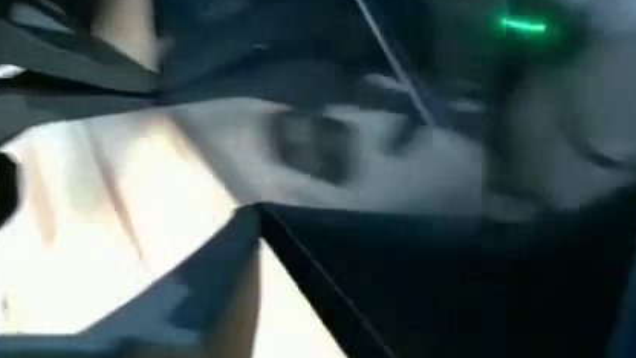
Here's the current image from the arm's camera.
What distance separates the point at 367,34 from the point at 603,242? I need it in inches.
Somewhere around 2.6 inches.
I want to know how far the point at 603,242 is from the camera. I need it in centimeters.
Approximately 9.1 centimeters.
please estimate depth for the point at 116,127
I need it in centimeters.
Roughly 21.5 centimeters.
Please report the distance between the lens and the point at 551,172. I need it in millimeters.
95 millimeters from the camera.
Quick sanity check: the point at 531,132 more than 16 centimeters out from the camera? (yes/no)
No
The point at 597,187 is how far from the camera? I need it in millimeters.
Depth: 91 millimeters.
